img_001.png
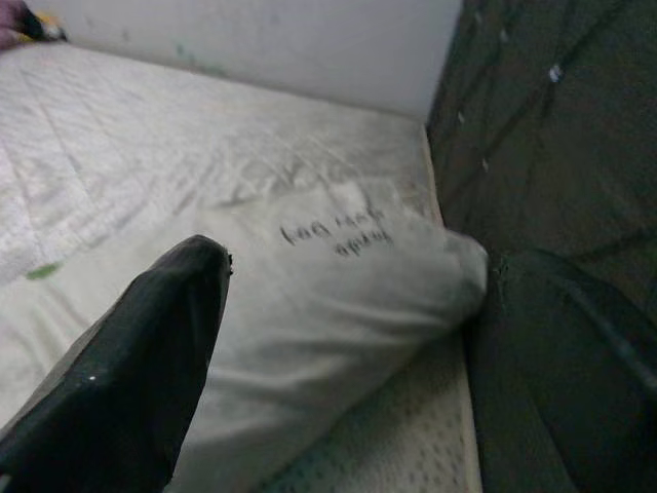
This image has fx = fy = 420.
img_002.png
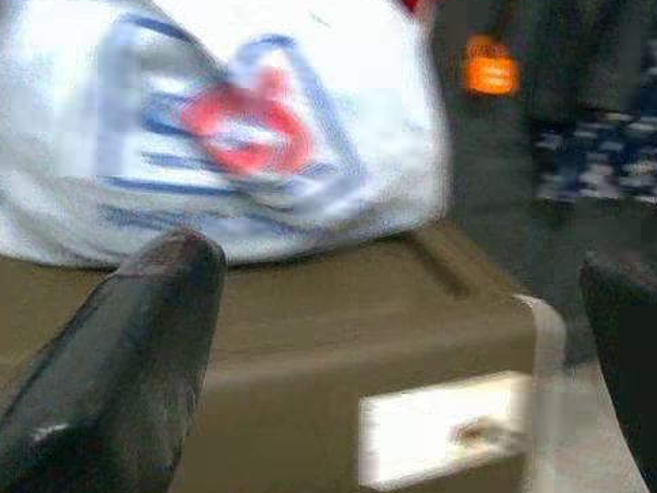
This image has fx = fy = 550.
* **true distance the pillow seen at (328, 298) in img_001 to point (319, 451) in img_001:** 7 inches.
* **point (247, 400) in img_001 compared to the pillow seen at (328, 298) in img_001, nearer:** Point (247, 400) in img_001.
